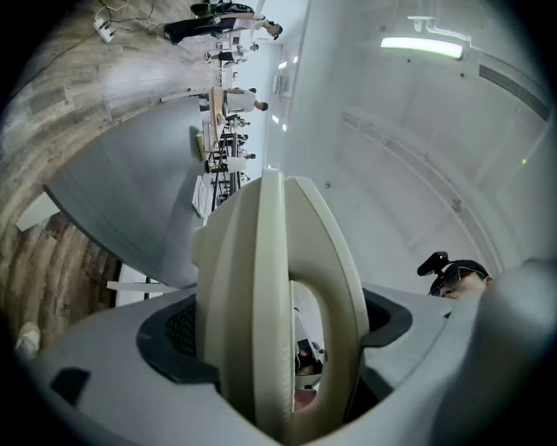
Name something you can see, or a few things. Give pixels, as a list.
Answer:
- telephone (261,260)

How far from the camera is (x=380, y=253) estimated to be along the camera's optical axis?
2.431m

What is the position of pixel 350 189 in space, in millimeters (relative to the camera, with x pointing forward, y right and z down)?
(3078, 1838, -804)

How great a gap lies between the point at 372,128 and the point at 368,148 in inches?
17.57

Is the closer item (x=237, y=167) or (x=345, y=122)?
(x=237, y=167)

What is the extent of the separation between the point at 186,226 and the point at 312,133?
3.370 metres

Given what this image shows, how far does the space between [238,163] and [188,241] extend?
2.887 ft

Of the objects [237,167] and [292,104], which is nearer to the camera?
[237,167]

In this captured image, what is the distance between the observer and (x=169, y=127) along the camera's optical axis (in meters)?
0.439

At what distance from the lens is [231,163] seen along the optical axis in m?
1.173

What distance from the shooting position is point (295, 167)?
3621mm

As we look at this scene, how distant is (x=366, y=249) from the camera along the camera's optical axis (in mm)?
2813

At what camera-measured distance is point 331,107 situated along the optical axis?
233.6 centimetres

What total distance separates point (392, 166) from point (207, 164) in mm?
2940

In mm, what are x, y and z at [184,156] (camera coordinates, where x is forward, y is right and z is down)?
(657, -572, -395)

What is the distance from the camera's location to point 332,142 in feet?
10.081

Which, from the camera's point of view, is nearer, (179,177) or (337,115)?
(179,177)

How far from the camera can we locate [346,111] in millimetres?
2351
